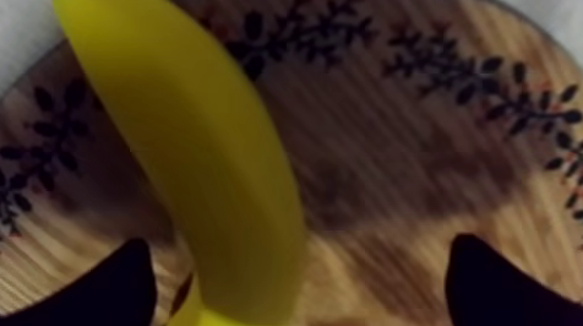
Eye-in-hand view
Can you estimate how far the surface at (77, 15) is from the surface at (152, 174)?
Around 3.8 centimetres
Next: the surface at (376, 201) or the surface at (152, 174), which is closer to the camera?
The surface at (152, 174)
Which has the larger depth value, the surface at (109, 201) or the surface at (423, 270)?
The surface at (423, 270)
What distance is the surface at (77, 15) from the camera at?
Around 8.8 centimetres
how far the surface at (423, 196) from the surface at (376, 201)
Around 1.6 centimetres
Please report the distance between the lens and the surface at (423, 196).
Around 15.3 centimetres
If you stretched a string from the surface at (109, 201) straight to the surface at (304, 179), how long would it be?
Around 6.1 centimetres
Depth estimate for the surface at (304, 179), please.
Around 14.6 centimetres
